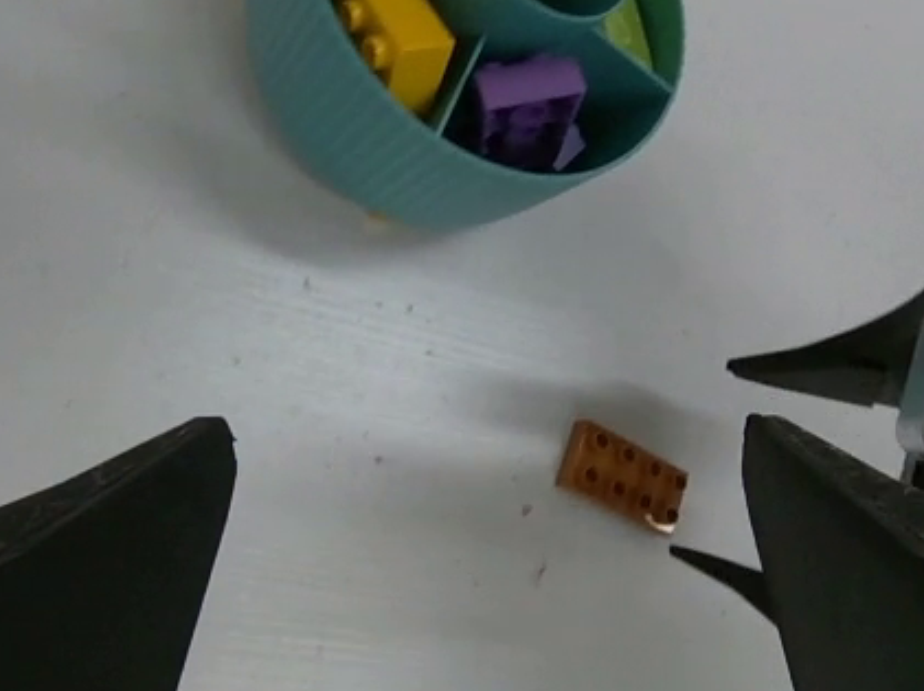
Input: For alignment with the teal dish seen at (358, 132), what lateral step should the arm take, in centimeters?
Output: left: 4.5 centimeters
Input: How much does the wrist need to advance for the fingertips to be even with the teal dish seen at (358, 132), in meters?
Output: 0.147 meters
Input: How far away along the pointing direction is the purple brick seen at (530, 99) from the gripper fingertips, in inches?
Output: 5.5 inches
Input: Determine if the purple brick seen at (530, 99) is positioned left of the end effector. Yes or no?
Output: no
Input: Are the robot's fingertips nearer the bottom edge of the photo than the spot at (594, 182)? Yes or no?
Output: yes
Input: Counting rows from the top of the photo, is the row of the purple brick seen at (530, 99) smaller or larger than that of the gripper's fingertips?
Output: smaller
